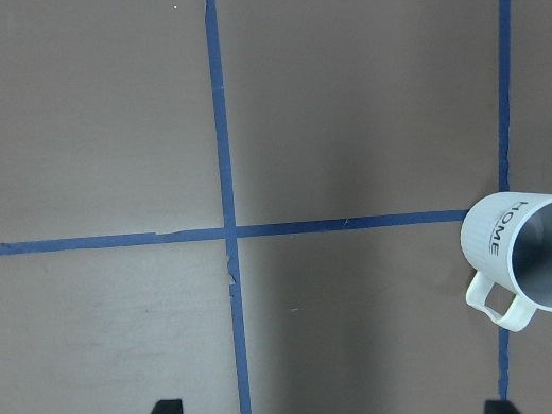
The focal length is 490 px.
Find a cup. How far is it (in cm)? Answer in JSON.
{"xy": [551, 248], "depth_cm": 41.1}
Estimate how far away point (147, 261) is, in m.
0.423
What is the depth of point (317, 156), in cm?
41.6
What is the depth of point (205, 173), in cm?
41.4
